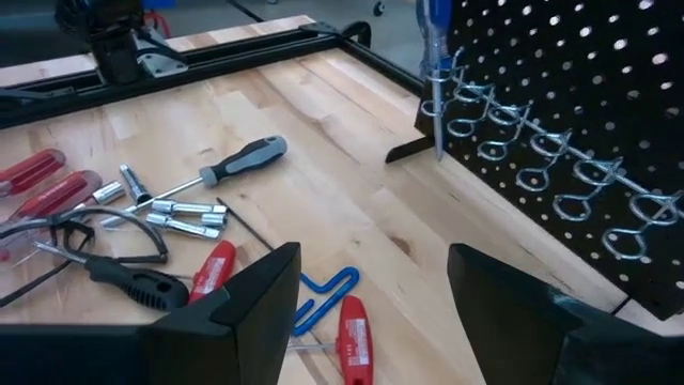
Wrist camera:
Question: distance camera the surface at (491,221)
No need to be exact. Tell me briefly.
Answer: 36 cm.

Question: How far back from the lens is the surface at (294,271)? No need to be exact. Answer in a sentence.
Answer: The surface at (294,271) sits about 10 cm away.

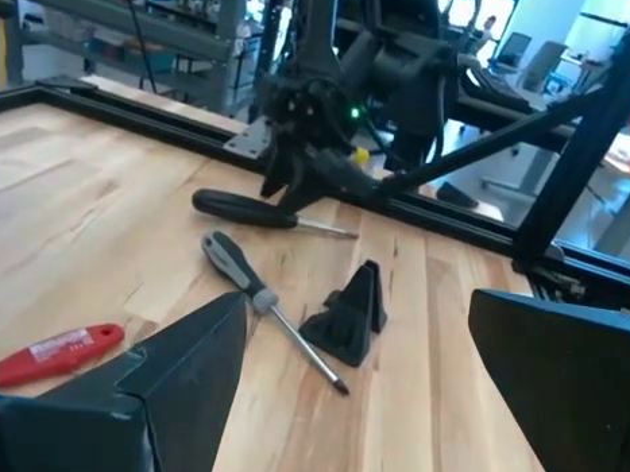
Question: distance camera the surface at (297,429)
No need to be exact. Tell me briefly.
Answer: 30 cm.

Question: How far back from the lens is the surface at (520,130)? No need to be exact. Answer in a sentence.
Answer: The surface at (520,130) sits about 52 cm away.

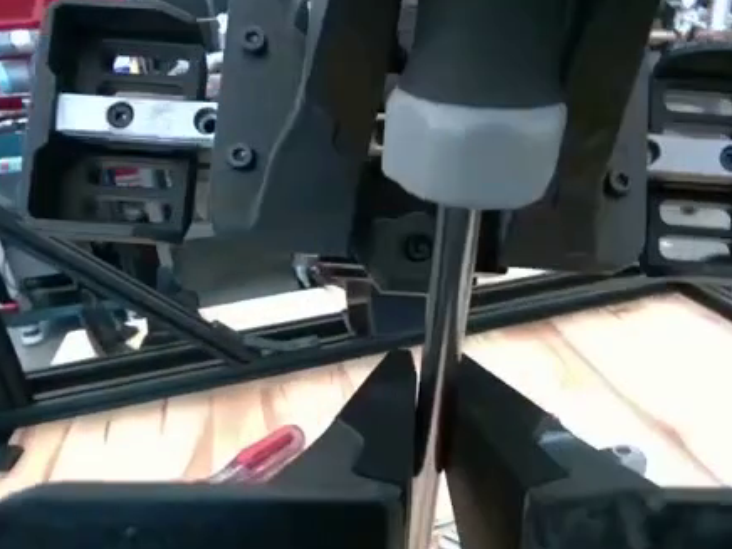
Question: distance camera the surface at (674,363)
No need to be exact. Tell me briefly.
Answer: 51 cm.

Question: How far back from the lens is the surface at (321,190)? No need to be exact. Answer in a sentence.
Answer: The surface at (321,190) sits about 10 cm away.

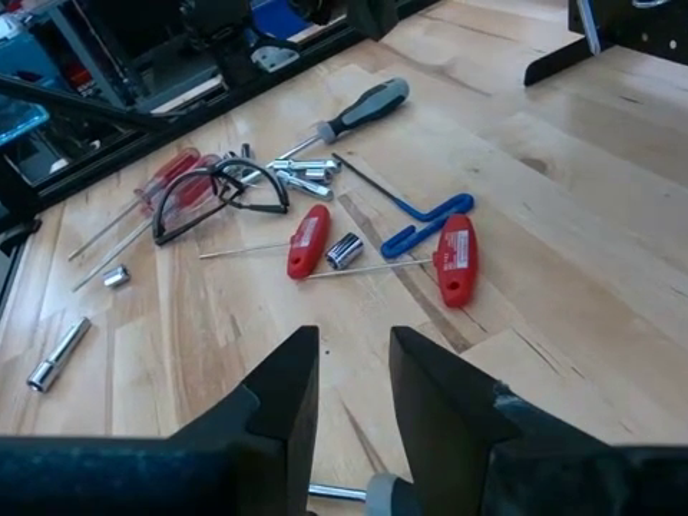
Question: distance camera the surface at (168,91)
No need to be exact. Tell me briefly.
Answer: 242 cm.

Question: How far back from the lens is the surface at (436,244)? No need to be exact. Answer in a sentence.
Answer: The surface at (436,244) sits about 33 cm away.

